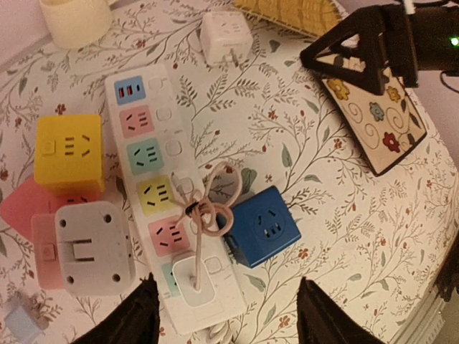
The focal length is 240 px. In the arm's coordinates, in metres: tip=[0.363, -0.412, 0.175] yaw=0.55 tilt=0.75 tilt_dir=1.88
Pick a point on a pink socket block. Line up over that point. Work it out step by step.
Pink socket block: pixel (169, 238)
Spot straight below the gripper: (198, 262)
Error right in the image ≈ -0.028 m
Error up in the image ≈ 0.022 m
Image right, in the arm's axes = (cos(yaw), sin(yaw)) = (cos(0.55), sin(0.55)) = (0.853, 0.523)
Image up, in the arm's axes = (-sin(yaw), cos(yaw)) = (-0.523, 0.853)
Move = error right × image right + error up × image up = -0.028 × (0.853, 0.523) + 0.022 × (-0.523, 0.853) = (-0.035, 0.004) m
Goal = tip + move = (0.363, -0.412) + (-0.035, 0.004) = (0.328, -0.408) m
Length of the move = √((-0.035)² + 0.004²) = 0.035 m
Lined up to begin with (within 0.02 m)? 0.035 ≥ 0.02, so no
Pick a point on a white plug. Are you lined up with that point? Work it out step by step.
White plug: pixel (95, 249)
Spot straight below the gripper: (198, 262)
Error right in the image ≈ -0.076 m
Error up in the image ≈ 0.012 m
Image right, in the arm's axes = (cos(yaw), sin(yaw)) = (cos(0.55), sin(0.55)) = (0.853, 0.523)
Image up, in the arm's axes = (-sin(yaw), cos(yaw)) = (-0.523, 0.853)
Move = error right × image right + error up × image up = -0.076 × (0.853, 0.523) + 0.012 × (-0.523, 0.853) = (-0.071, -0.030) m
Goal = tip + move = (0.363, -0.412) + (-0.071, -0.030) = (0.292, -0.442) m
Length of the move = √((-0.071)² + (-0.030)²) = 0.077 m
Lined up (within 0.02 m)? 0.077 ≥ 0.02, so no
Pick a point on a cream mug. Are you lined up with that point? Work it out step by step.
Cream mug: pixel (77, 23)
Spot straight below the gripper: (198, 262)
Error right in the image ≈ -0.180 m
Error up in the image ≈ 0.278 m
Image right, in the arm's axes = (cos(yaw), sin(yaw)) = (cos(0.55), sin(0.55)) = (0.853, 0.523)
Image up, in the arm's axes = (-sin(yaw), cos(yaw)) = (-0.523, 0.853)
Move = error right × image right + error up × image up = -0.180 × (0.853, 0.523) + 0.278 × (-0.523, 0.853) = (-0.299, 0.143) m
Goal = tip + move = (0.363, -0.412) + (-0.299, 0.143) = (0.064, -0.269) m
Length of the move = √((-0.299)² + 0.143²) = 0.331 m
Lined up (within 0.02 m)? 0.331 ≥ 0.02, so no
